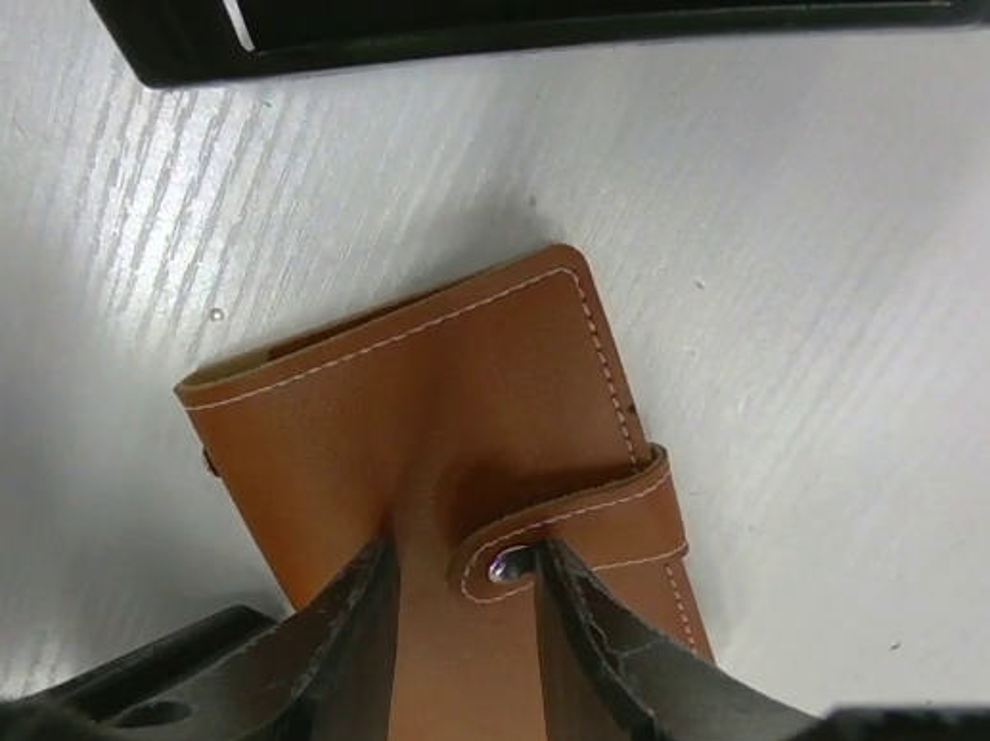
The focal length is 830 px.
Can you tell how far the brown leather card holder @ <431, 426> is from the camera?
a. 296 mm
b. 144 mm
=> b. 144 mm
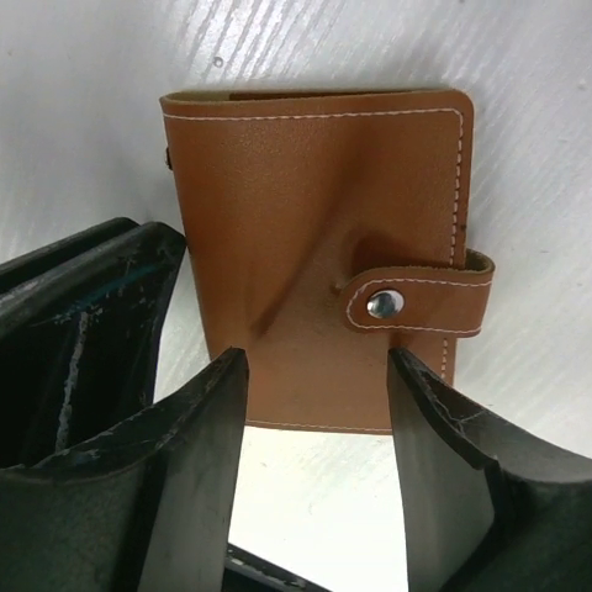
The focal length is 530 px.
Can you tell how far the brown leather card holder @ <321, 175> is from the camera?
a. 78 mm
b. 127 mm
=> b. 127 mm
